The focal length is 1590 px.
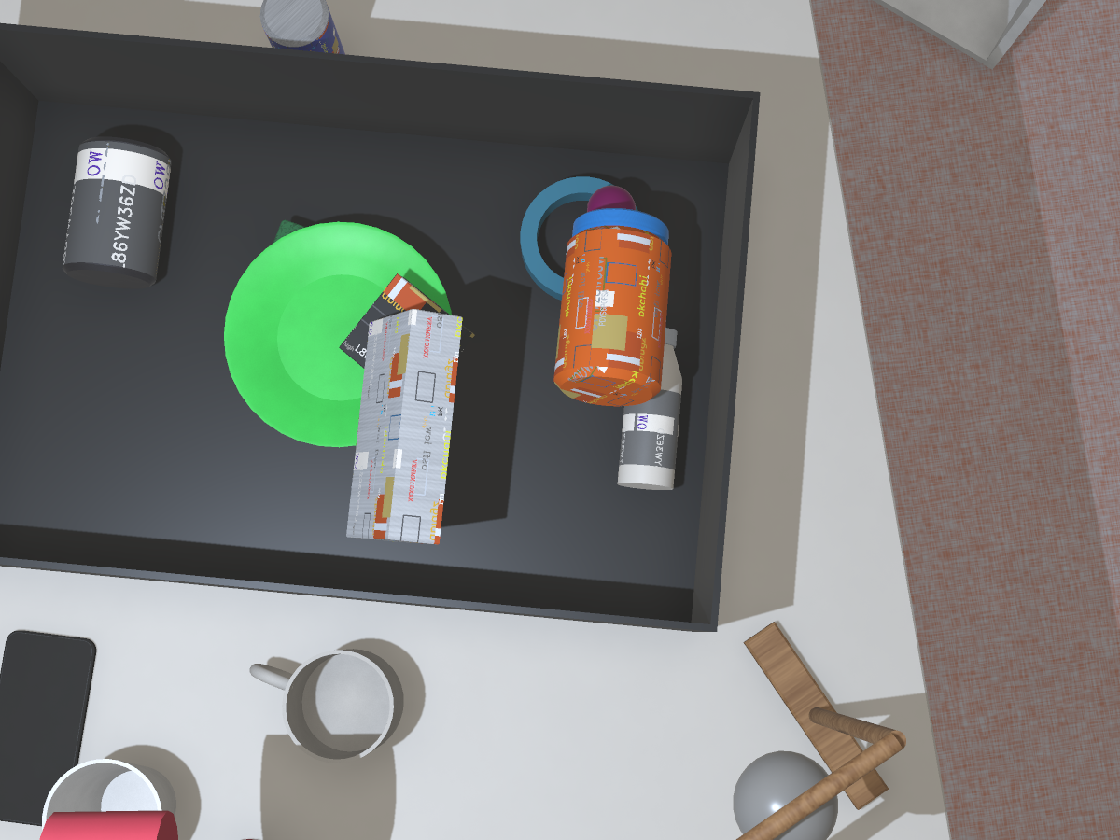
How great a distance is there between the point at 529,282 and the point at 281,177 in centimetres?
22.9

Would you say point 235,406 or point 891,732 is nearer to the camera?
point 891,732

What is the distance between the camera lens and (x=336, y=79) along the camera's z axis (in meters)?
1.228

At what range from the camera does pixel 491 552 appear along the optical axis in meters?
1.302

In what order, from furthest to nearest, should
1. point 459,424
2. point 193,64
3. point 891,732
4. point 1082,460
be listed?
point 1082,460 → point 459,424 → point 193,64 → point 891,732

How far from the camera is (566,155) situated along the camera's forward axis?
134.7 cm

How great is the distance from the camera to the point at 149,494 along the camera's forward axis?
1308 millimetres

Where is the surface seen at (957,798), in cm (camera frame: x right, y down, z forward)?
(50.5, 48.1, 201.8)

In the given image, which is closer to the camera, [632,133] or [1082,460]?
[632,133]

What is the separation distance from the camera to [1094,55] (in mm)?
2148

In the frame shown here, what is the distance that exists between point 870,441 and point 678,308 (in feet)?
0.637

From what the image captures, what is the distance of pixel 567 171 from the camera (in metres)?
1.345

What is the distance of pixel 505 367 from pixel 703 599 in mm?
265

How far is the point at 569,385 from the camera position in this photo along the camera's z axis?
1227mm

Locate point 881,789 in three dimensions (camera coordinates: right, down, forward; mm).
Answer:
(257, 295, 1269)

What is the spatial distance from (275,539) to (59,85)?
1.359 ft

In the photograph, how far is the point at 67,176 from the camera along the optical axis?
4.408 feet
